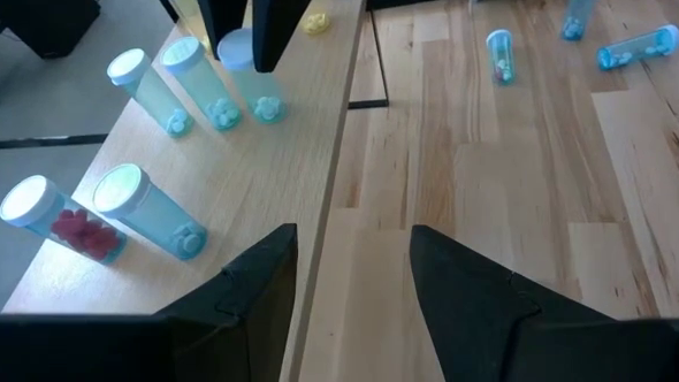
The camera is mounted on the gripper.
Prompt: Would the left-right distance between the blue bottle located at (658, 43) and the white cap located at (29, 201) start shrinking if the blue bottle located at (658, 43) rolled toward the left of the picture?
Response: Yes.

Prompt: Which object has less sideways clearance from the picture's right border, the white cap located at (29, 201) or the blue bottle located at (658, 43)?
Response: The blue bottle.

